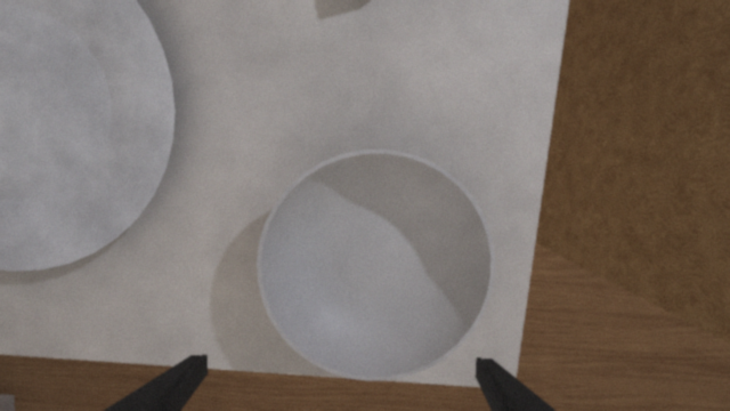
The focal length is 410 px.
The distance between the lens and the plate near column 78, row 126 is 12.6 inches.
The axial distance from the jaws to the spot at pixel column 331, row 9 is 7.2 inches.
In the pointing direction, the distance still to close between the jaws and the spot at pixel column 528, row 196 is 7.4 inches.
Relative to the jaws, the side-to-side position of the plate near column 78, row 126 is 8.5 inches to the left.
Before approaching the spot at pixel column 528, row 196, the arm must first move 5.6 inches to the right and 1.8 inches up.
